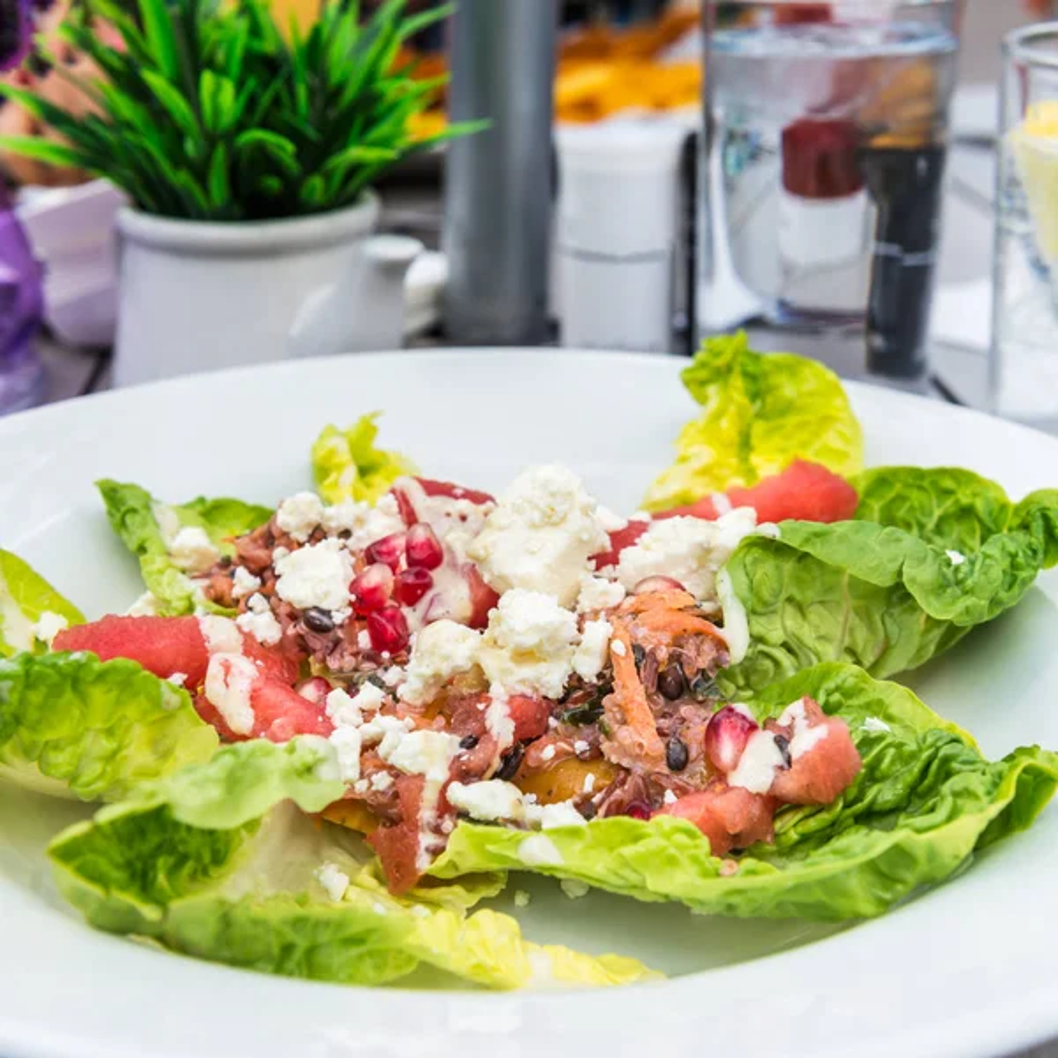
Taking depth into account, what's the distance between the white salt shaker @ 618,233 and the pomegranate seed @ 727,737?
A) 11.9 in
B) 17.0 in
A
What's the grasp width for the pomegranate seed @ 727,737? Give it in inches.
0.3 in
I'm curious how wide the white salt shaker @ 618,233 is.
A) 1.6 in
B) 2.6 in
A
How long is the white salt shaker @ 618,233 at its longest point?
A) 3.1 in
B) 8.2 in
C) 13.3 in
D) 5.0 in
A
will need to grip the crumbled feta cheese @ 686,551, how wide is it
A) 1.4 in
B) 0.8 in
B
